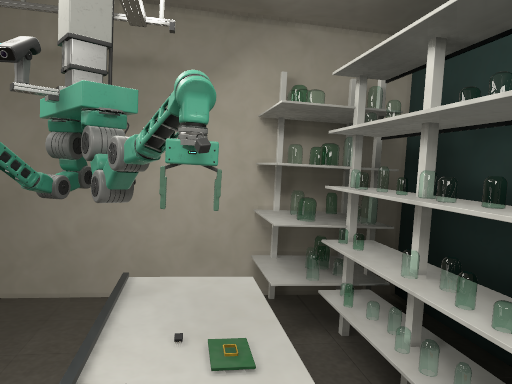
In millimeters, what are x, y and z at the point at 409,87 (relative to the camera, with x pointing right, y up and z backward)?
(1746, 1188, -4259)

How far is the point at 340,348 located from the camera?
9.802 feet

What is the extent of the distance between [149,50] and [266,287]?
2756mm

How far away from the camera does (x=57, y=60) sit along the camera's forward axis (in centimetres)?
357.7

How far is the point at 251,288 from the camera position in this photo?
1819mm

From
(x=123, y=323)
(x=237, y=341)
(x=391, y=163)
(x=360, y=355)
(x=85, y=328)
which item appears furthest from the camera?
(x=391, y=163)

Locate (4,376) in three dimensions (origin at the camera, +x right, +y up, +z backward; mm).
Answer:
(-1595, -1170, -2376)

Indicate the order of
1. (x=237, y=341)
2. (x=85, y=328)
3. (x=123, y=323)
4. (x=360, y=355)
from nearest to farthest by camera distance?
(x=237, y=341) → (x=123, y=323) → (x=360, y=355) → (x=85, y=328)

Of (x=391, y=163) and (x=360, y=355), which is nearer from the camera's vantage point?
(x=360, y=355)

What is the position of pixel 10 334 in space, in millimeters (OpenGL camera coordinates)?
(-1921, -1115, -2930)

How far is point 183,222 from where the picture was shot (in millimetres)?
3913

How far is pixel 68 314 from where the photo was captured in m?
3.358

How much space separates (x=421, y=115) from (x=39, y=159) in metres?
3.392

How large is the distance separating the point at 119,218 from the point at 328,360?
2.382m

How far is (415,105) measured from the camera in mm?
4167

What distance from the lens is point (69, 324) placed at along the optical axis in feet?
10.364

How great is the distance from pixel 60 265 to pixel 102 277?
41.6 centimetres

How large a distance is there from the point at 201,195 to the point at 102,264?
1214 millimetres

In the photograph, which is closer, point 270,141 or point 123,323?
point 123,323

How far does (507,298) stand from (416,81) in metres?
2.939

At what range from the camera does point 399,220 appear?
4365mm

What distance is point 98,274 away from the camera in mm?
3797

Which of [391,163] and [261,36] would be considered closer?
[261,36]
